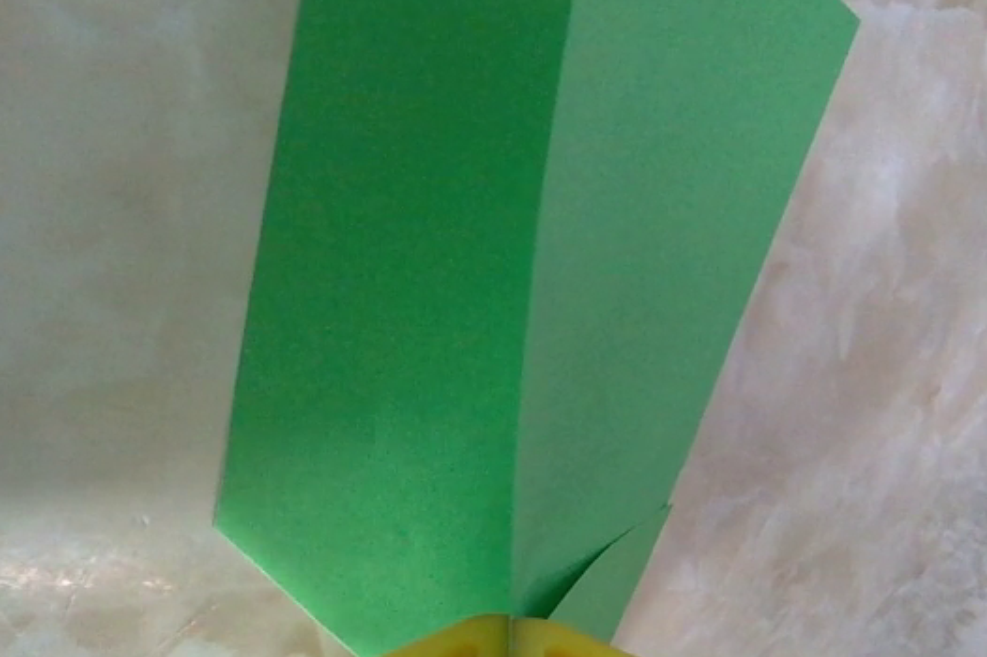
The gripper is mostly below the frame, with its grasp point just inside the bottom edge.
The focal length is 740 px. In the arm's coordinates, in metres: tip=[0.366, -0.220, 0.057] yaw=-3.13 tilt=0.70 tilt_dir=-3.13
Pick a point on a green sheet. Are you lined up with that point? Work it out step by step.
Green sheet: pixel (548, 130)
Where the gripper would land if lowered straight down: (365, 521)
Offset right in the picture: about 0.035 m
Offset up in the picture: about 0.058 m
Picture right, in the arm's axes = (cos(yaw), sin(yaw)) = (cos(-3.13), sin(-3.13)) = (-1.000, -0.012)
Picture up, in the arm's axes = (-sin(yaw), cos(yaw)) = (0.012, -1.000)
Move = offset right * picture right + offset up * picture up = 0.035 * (-1.000, -0.012) + 0.058 * (0.012, -1.000) = (-0.034, -0.058) m
New position = tip + move = (0.366, -0.220) + (-0.034, -0.058) = (0.332, -0.278) m
Distance to move = sqrt((-0.034)^2 + (-0.058)^2) = 0.067 m
Lined up (within 0.02 m)? 0.067 >= 0.02, so no
